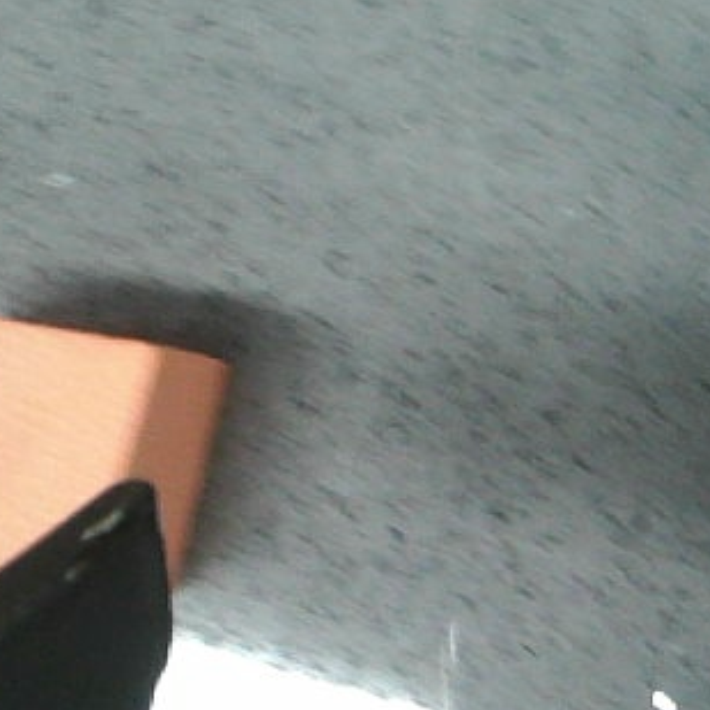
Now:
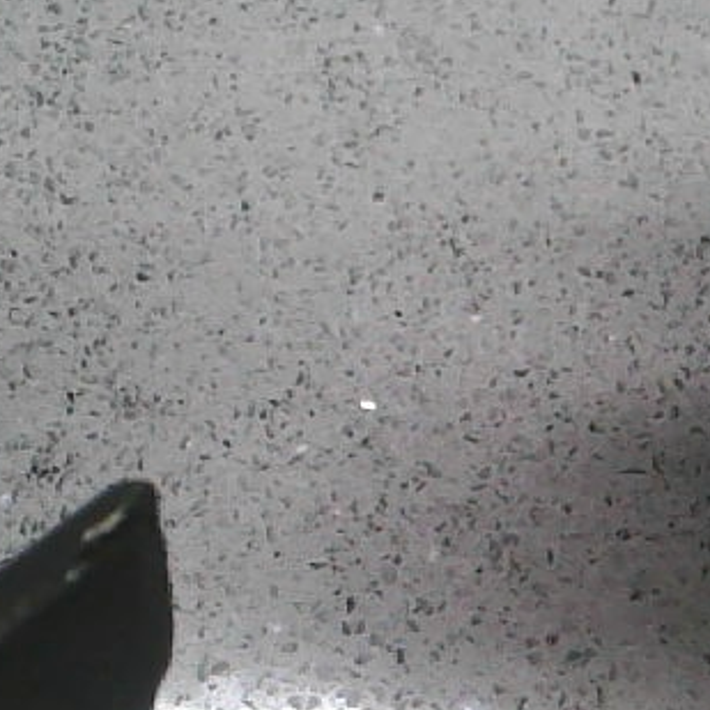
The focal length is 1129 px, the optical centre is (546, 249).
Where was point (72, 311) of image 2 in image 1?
out of view
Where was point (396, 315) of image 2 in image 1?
out of view
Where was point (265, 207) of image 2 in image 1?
out of view
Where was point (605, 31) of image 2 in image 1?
out of view
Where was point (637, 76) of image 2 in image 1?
out of view
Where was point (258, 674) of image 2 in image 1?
out of view
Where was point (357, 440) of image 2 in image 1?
out of view
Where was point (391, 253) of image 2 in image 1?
out of view
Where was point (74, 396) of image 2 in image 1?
out of view
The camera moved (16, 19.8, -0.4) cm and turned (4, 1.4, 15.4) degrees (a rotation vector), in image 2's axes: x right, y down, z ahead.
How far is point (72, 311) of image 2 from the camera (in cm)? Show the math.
In image 1: out of view, so can't triangulate
Depth ≈ 25.5 cm
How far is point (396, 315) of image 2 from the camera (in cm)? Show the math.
In image 1: out of view, so can't triangulate
Depth ≈ 25.5 cm
